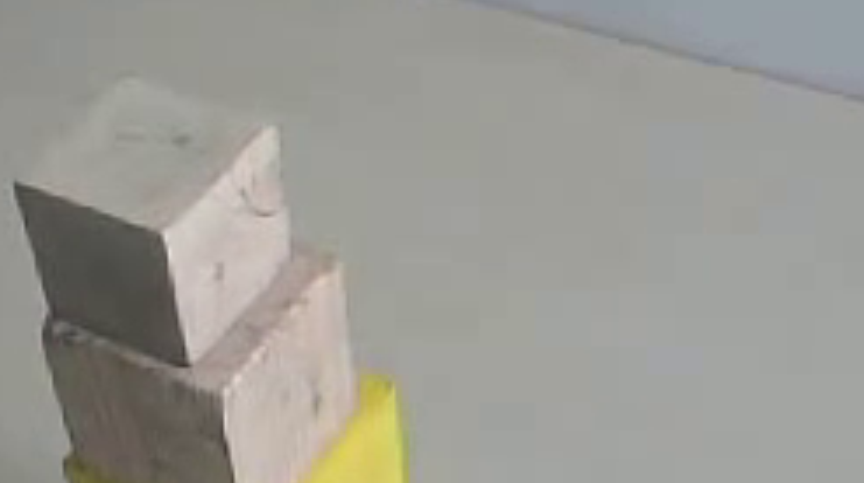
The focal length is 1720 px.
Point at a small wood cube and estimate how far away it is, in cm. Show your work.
Location: (152, 211)
Endpoints: (35, 170), (282, 269)
Size in the image = √((282 - 35)² + (269 - 170)²) = 266 px
Real size ≈ 5.7 cm
Depth = focal length · real size / size in the image = 1720 · 5.7 / 266 = 36.9 cm
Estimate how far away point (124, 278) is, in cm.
35.3
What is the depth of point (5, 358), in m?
0.661
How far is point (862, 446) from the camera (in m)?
0.592
